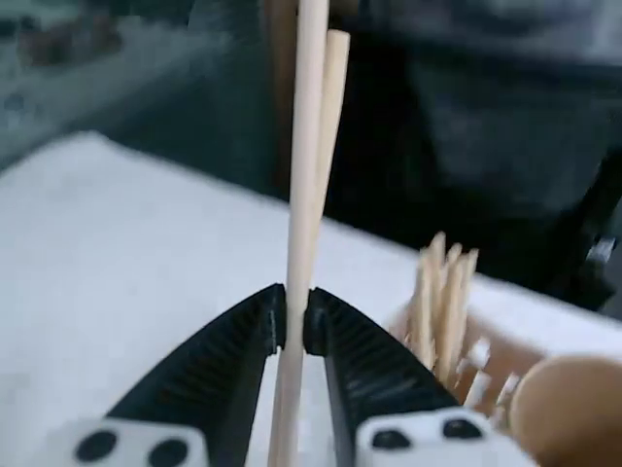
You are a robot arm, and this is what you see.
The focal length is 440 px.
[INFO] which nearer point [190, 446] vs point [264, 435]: point [190, 446]
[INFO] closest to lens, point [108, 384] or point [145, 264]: point [108, 384]
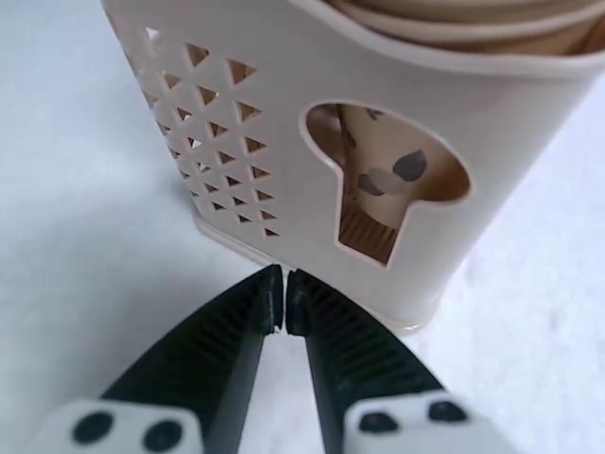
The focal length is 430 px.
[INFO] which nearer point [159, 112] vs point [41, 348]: point [159, 112]
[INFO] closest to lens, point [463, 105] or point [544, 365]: point [463, 105]
